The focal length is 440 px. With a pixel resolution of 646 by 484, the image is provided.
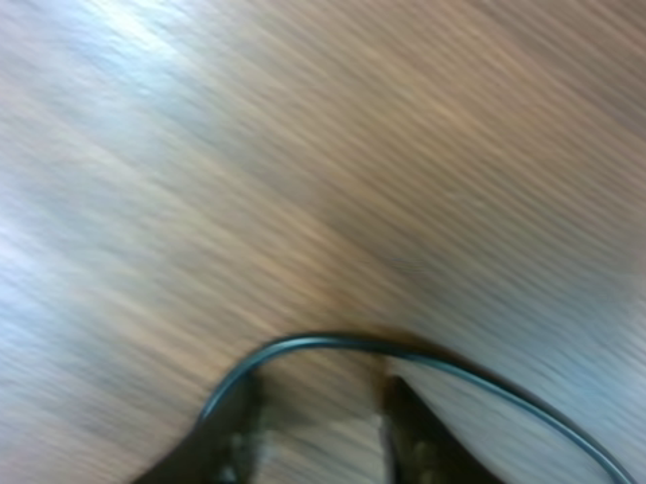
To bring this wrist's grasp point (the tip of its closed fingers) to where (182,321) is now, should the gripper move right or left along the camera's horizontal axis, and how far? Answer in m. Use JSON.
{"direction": "left", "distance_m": 0.031}

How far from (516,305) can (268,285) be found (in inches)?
2.18

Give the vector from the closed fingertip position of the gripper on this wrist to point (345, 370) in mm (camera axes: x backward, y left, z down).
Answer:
(-4, -5, -5)

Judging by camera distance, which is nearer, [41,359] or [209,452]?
[209,452]

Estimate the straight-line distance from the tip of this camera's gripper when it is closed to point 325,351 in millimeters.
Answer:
10

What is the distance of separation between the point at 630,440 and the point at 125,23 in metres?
0.147

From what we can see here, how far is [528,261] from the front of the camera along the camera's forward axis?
3.76 inches

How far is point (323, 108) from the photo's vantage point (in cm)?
8.9

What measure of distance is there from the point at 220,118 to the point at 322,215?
1.13 inches

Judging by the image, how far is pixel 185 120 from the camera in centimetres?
8.9

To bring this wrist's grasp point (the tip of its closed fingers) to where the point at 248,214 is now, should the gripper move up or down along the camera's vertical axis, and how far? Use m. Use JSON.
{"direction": "up", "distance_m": 0.040}

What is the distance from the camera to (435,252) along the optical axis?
95 millimetres

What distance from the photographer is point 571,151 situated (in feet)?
0.299

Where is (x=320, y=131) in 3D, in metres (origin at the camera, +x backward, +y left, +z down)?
(-0.089, 0.000, -0.023)

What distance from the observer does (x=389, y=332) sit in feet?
0.321

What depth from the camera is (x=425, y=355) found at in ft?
0.324

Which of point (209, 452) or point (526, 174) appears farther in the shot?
point (526, 174)

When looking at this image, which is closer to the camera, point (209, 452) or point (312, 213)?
point (209, 452)

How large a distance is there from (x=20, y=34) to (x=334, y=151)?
0.065 meters

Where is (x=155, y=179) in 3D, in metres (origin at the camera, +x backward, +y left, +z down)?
(-0.091, 0.035, -0.013)

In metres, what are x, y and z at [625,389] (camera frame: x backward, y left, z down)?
(-0.102, -0.072, 0.035)

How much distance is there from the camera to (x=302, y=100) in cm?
8.8

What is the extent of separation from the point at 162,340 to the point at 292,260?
34 mm

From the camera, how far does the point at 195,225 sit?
92mm
